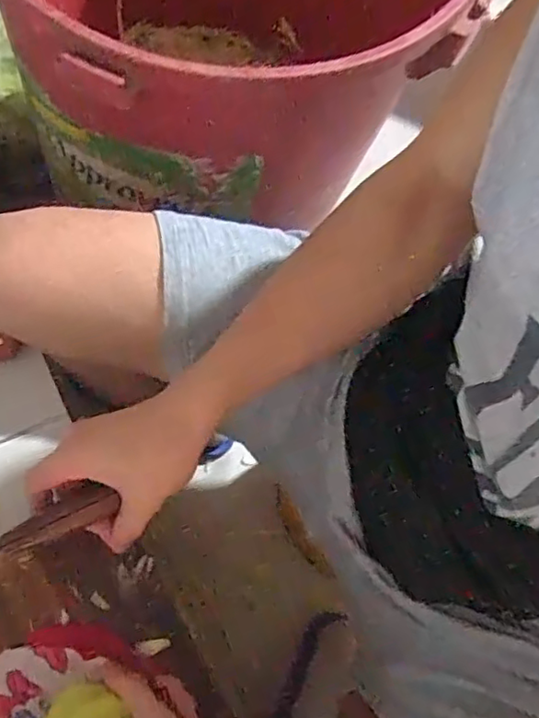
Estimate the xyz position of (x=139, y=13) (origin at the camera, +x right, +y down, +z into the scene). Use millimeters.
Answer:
(-179, -457, 801)

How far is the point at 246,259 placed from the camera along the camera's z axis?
47.2 cm

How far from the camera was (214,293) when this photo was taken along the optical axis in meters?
0.457

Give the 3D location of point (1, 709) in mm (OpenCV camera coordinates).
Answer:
(-197, 258, 403)

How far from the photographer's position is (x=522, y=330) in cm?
36.8

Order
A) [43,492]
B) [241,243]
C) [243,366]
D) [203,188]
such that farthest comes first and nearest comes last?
[203,188] > [241,243] > [243,366] > [43,492]

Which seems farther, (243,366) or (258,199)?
(258,199)

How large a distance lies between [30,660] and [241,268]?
1.118 ft

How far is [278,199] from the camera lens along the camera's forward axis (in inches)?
24.37

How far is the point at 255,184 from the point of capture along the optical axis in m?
0.580

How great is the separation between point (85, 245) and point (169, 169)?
14.1 centimetres

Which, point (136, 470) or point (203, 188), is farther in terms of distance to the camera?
point (203, 188)

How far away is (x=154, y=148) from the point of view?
0.525 meters

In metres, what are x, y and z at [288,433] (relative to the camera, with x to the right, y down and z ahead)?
(0.011, 0.065, 0.525)

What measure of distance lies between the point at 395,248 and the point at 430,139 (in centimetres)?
7.2

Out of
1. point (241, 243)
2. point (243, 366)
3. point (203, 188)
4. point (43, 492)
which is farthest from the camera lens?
point (203, 188)

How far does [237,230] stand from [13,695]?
1.304ft

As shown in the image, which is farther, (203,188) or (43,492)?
(203,188)

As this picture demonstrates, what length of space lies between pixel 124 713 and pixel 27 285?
0.316m

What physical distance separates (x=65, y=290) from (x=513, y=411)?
0.312 meters

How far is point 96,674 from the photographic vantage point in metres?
0.425

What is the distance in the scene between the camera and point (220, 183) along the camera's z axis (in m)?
0.565

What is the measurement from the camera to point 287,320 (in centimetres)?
44.2
